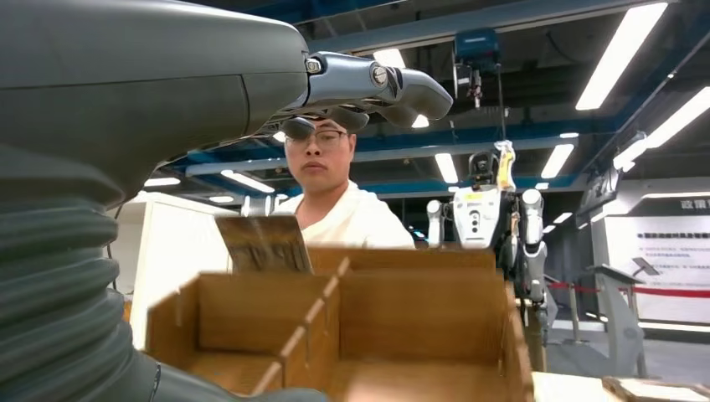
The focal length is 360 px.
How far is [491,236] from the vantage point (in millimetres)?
1832

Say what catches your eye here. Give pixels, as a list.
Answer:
- box wall [403,306]
